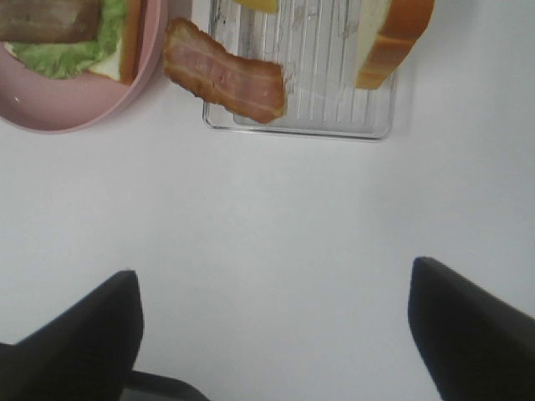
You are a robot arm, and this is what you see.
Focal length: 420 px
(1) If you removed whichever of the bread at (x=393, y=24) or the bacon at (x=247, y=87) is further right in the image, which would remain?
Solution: The bacon
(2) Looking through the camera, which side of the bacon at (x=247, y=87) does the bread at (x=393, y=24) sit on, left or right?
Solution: Right
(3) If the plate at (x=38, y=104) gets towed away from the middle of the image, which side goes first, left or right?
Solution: Left
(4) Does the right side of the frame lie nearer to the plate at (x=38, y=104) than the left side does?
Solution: No
